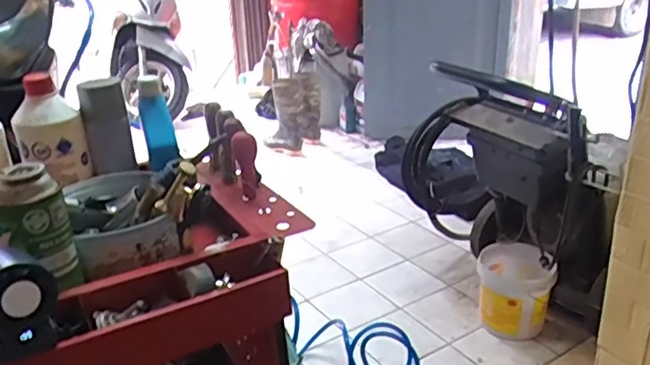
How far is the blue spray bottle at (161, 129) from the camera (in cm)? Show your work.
Edges: (147, 75), (164, 166)
Real span ≈ 13.6 cm
Span in the image = √((164 − 147)² + (166 − 75)²) = 93 px
Focal length ≈ 600 px
Distance from the camera = focal length × real span ÷ span in the image = 600 × 13.6 ÷ 93 = 87.7 cm
